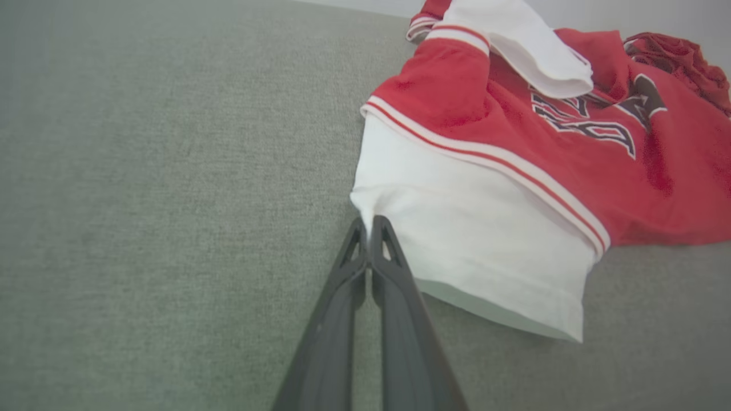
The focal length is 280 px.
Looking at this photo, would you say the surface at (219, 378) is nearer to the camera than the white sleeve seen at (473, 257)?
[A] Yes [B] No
[A]
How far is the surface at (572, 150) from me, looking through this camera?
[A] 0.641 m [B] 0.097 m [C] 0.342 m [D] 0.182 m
[D]
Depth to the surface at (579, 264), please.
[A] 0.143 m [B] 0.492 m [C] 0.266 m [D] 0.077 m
[A]
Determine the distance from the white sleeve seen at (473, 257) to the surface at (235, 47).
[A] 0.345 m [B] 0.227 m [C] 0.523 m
[B]
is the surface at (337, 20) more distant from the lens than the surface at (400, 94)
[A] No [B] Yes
[B]
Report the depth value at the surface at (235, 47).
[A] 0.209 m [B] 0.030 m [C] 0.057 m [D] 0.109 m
[A]
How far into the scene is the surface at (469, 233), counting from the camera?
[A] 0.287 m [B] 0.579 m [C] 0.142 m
[C]
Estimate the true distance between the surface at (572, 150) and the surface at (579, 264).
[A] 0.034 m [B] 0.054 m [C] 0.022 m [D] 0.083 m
[D]
